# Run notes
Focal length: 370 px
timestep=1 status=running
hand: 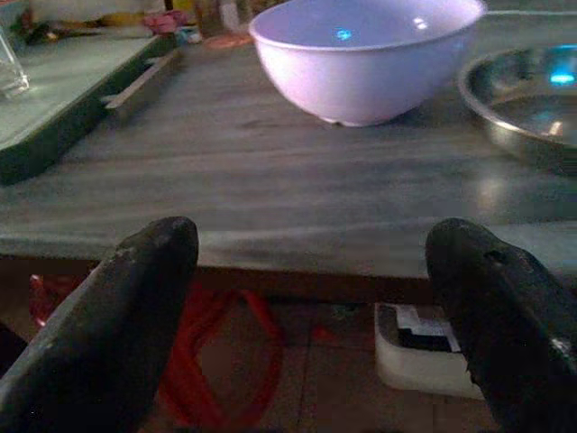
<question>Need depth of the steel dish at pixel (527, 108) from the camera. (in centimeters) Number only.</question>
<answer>22.3</answer>
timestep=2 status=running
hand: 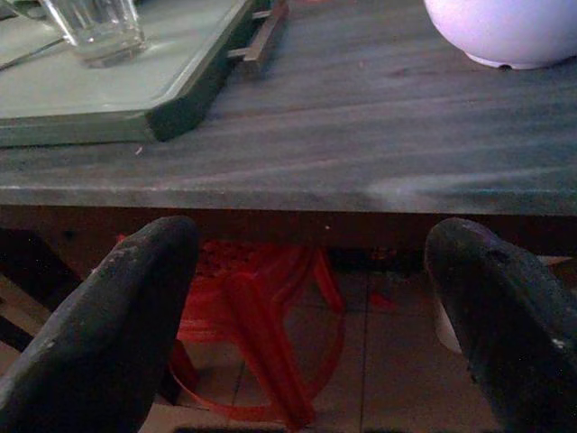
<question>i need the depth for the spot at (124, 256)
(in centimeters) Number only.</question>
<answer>7.2</answer>
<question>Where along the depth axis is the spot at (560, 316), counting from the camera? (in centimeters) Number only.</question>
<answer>6.1</answer>
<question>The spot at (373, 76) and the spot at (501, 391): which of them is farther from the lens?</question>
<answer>spot at (373, 76)</answer>
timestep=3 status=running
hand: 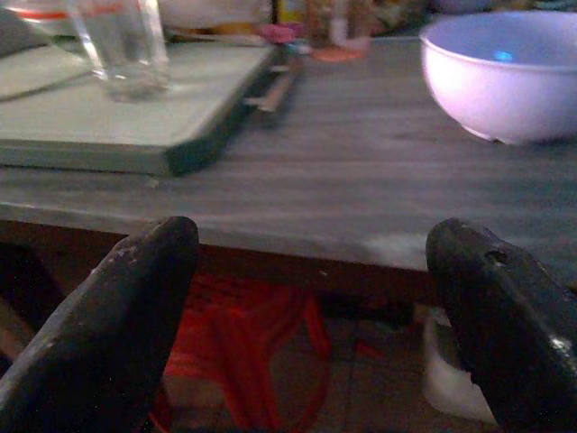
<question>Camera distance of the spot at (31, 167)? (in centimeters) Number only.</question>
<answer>26.5</answer>
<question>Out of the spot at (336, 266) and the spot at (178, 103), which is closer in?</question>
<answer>spot at (336, 266)</answer>
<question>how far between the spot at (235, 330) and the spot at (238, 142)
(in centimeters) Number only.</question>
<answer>28.2</answer>
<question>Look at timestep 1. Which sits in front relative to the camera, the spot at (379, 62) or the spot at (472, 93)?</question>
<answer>spot at (379, 62)</answer>
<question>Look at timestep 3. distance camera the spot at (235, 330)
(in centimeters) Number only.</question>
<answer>46.9</answer>
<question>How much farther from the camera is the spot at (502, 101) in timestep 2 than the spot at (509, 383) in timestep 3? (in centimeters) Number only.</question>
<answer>13.7</answer>
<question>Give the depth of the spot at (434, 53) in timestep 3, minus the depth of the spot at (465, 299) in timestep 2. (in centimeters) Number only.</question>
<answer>16.4</answer>
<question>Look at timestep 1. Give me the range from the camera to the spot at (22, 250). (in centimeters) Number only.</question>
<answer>20.7</answer>
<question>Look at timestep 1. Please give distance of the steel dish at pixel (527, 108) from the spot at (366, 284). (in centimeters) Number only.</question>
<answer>15.7</answer>
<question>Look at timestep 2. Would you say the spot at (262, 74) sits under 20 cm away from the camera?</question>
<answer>no</answer>
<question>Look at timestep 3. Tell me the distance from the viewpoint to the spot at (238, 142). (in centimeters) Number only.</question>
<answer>27.3</answer>
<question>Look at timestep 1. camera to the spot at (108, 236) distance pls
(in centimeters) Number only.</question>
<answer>19.8</answer>
